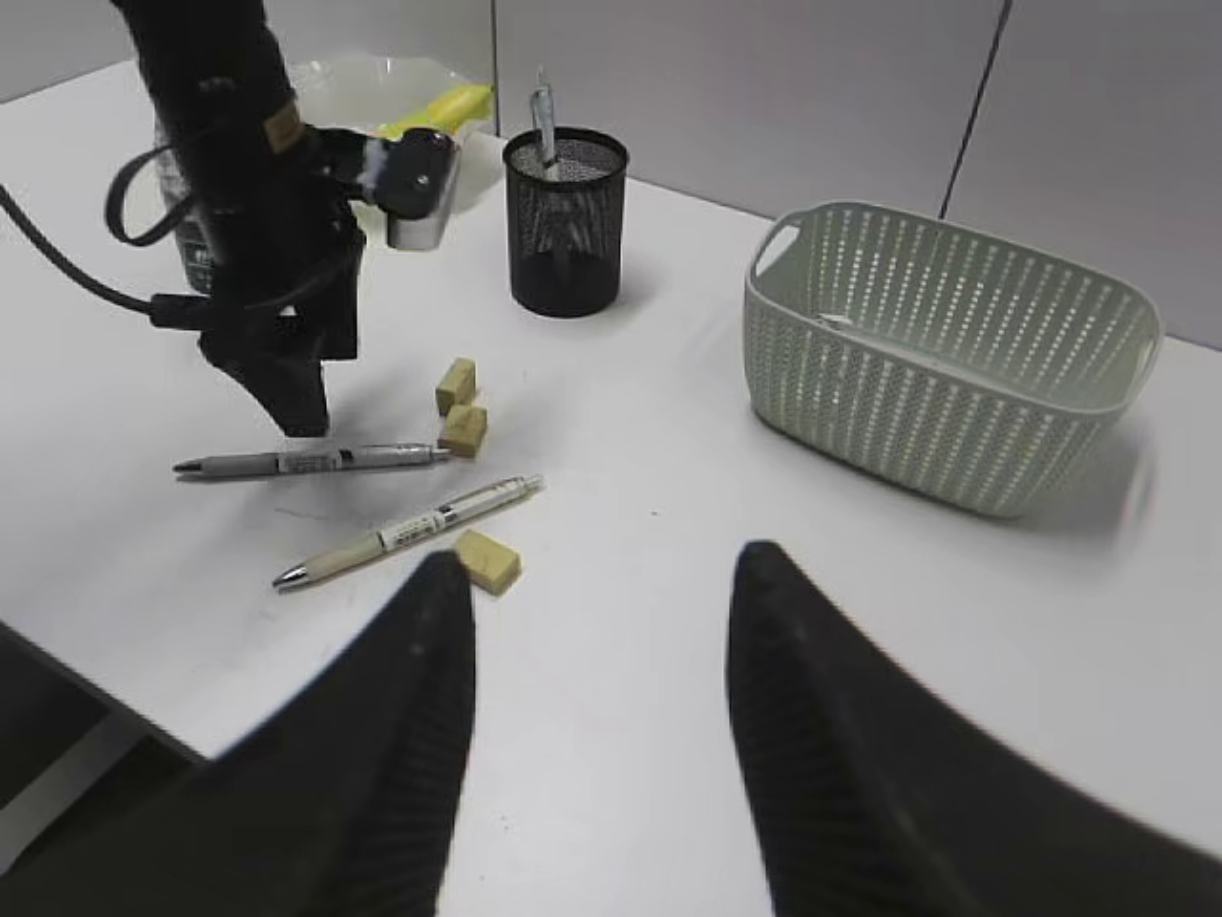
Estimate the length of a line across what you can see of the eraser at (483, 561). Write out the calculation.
Physical span: about 3.3 cm
Endpoints: (455, 546), (514, 578)
Span in the image = sqrt((514 - 455)^2 + (578 - 546)^2) = 67 px
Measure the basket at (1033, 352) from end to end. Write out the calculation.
Physical span: about 18.6 cm
Endpoints: (747, 295), (1116, 418)
Span in the image = sqrt((1116 - 747)^2 + (418 - 295)^2) = 389 px
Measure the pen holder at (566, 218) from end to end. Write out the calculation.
Physical span: about 12.4 cm
Endpoints: (565, 128), (565, 316)
Span in the image = 316 - 128 = 188 px
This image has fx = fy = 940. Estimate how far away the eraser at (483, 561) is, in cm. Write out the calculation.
Distance from the camera = focal length * physical span / span in the image = 940 * 3.3 / 67 = 46.3 cm
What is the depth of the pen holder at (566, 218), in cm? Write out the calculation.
Distance from the camera = focal length * physical span / span in the image = 940 * 12.4 / 188 = 62.0 cm
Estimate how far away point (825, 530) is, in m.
0.497
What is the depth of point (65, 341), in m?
0.592
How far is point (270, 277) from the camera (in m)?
0.401
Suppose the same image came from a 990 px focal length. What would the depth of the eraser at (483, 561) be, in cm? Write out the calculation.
Distance from the camera = focal length * physical span / span in the image = 990 * 3.3 / 67 = 48.8 cm
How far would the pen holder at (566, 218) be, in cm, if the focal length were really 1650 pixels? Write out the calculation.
Distance from the camera = focal length * physical span / span in the image = 1650 * 12.4 / 188 = 108.8 cm
